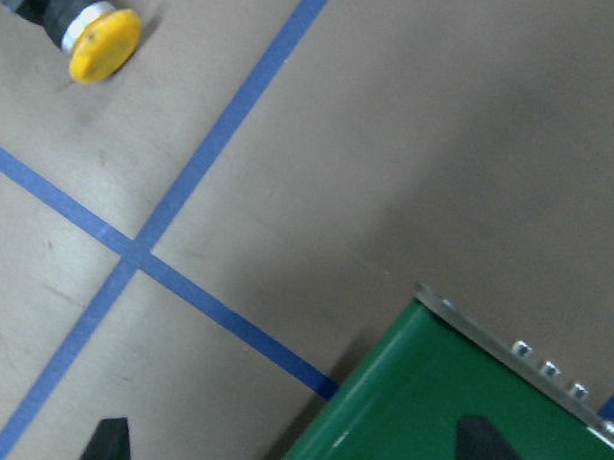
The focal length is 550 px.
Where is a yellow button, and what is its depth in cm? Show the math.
Location: (109, 40)
Opposite edges: (72, 77), (135, 14)
Span in the image = √((135 − 72)² + (77 − 14)²) = 89 px
True span ≈ 3.7 cm
Depth = focal length × true span / span in the image = 550 × 3.7 / 89 = 22.9 cm
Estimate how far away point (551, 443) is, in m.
0.21
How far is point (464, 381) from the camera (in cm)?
20.3
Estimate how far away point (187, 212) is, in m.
0.27
